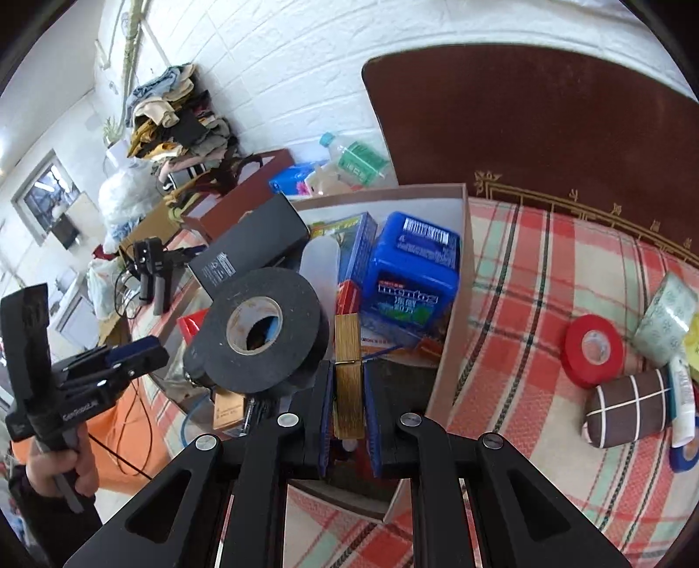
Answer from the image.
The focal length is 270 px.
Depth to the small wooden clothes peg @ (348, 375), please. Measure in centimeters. ~11.8 cm
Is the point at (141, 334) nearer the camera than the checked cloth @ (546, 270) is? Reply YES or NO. NO
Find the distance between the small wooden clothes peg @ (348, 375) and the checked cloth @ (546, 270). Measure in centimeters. ~27.7 cm
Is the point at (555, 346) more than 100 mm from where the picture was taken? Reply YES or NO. YES
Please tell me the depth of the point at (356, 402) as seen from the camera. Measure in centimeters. ~11.3 cm
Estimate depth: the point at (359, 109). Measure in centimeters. ~40.8 cm
